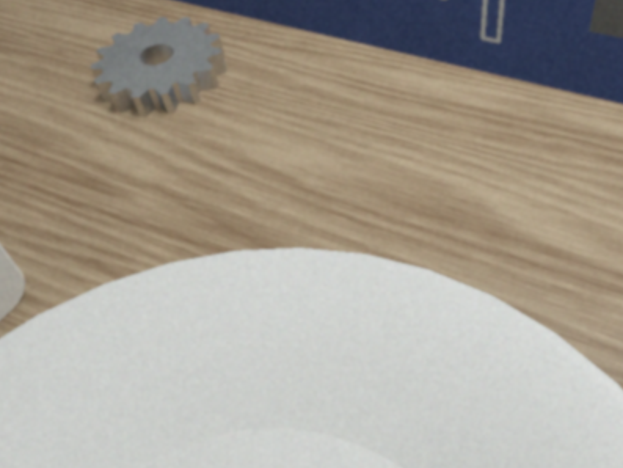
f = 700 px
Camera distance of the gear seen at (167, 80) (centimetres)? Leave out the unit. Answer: 25.9
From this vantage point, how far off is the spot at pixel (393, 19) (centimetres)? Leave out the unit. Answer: 64.4
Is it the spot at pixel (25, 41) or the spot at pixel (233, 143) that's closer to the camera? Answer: spot at pixel (233, 143)
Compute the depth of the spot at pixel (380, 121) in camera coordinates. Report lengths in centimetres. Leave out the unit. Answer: 24.4
